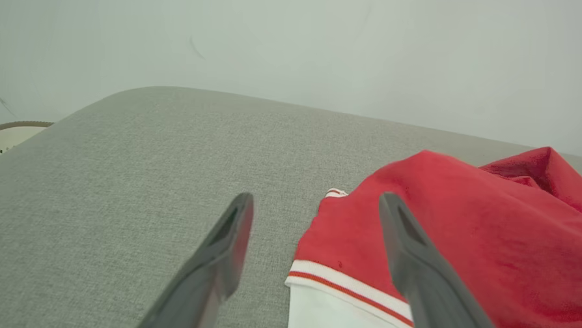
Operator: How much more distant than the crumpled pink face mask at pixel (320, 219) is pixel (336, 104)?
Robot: Crumpled pink face mask not found.
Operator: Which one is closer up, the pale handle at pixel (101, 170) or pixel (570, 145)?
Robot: Not found.
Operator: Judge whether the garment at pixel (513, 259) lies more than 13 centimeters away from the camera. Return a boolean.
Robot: True
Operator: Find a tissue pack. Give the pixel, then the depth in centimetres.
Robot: Tissue pack not visible.
